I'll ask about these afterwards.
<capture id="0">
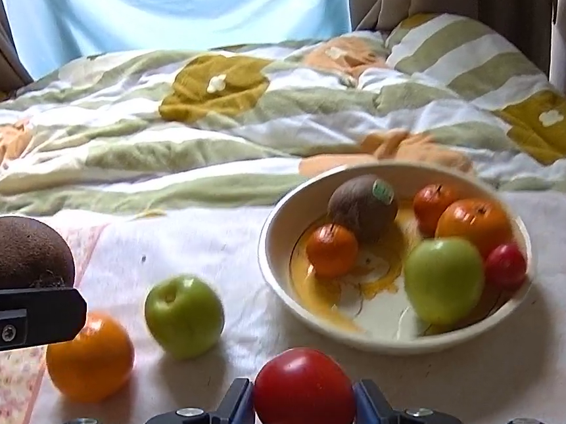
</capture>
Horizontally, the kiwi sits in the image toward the left.
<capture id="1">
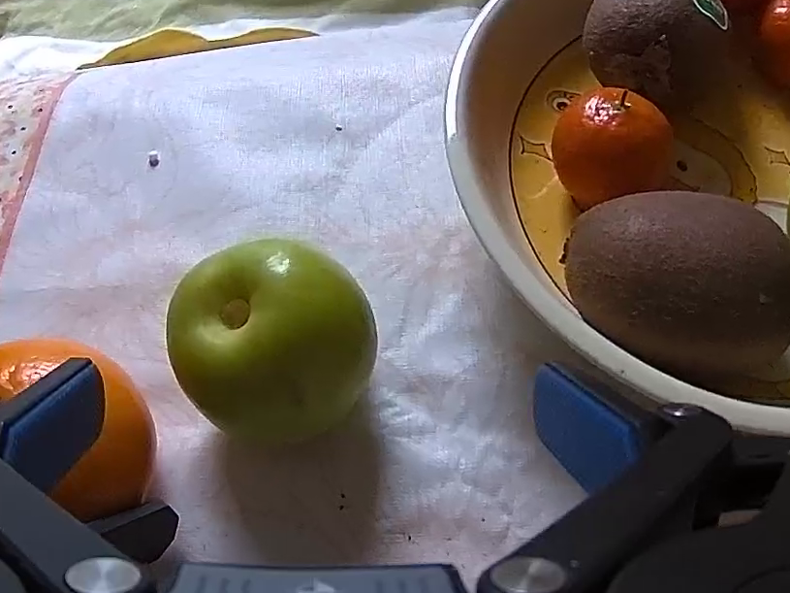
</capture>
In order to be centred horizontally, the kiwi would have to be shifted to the left.
